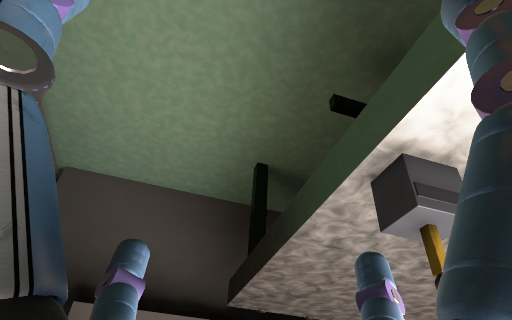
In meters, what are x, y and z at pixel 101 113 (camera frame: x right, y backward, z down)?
(-0.797, -1.691, -0.240)

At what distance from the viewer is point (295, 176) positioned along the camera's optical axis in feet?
6.63

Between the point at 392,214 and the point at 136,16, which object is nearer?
the point at 392,214

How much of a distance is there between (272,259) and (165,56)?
3.107 feet

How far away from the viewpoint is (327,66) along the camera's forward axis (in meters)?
1.40

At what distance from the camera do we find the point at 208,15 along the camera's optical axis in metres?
1.25

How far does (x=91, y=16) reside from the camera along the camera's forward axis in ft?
4.21

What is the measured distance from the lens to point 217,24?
1.28m

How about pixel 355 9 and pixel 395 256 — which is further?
pixel 355 9

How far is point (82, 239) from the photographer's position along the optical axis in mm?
1838

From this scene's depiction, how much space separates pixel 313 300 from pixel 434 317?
0.59 meters

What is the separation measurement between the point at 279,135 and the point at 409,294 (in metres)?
0.93

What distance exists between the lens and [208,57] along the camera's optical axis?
1397 mm

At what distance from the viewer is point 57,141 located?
1.89 metres

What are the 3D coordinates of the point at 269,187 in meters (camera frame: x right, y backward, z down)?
(0.088, -2.130, 0.179)

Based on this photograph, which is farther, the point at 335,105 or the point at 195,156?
the point at 195,156

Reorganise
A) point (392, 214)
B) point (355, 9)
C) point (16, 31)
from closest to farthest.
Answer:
point (16, 31), point (392, 214), point (355, 9)

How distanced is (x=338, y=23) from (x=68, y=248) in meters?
1.76

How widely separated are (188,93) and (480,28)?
5.041 ft

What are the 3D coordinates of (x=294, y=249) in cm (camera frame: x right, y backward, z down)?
(11.8, -100.7, 27.5)

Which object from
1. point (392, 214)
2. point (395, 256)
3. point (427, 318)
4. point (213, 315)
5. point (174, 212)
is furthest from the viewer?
point (174, 212)

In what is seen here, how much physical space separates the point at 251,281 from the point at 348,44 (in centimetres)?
100.7

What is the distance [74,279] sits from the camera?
171.0 centimetres
